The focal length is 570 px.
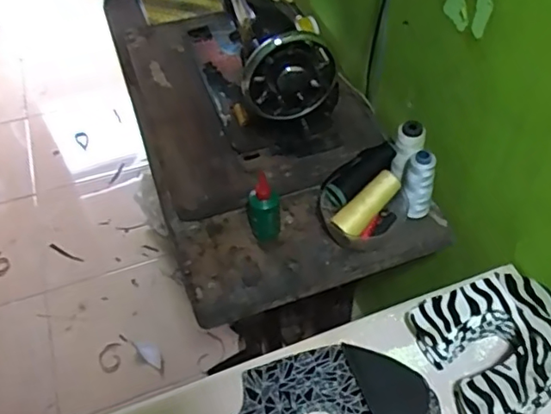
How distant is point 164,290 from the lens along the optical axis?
1665 millimetres

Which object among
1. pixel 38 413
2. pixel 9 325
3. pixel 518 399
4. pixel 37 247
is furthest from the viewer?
pixel 37 247

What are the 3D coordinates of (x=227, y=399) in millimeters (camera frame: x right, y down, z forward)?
(-53, 218, 658)

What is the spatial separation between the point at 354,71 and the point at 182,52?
13.39 inches

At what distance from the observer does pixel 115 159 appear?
2037 millimetres

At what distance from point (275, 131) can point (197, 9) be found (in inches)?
16.81

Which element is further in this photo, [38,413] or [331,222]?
[38,413]

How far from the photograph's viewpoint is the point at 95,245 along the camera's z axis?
5.862 feet

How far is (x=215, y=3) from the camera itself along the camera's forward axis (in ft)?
3.966

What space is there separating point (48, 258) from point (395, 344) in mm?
1311

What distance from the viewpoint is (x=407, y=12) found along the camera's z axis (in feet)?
2.851

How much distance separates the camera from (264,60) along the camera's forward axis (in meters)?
0.755

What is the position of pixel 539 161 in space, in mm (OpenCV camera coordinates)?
(323, -56, 674)

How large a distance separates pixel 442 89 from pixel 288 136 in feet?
0.830

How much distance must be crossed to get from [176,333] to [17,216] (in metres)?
0.684

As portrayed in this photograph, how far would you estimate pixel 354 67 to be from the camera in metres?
1.150

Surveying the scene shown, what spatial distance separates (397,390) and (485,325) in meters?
0.142

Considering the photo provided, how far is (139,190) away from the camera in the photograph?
181.9 centimetres

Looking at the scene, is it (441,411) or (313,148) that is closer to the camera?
(441,411)

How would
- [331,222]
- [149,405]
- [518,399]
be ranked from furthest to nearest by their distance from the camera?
[331,222] → [149,405] → [518,399]

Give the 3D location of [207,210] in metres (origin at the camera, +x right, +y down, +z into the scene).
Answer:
(-0.100, 0.004, 0.856)

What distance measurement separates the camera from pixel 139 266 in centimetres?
171.8
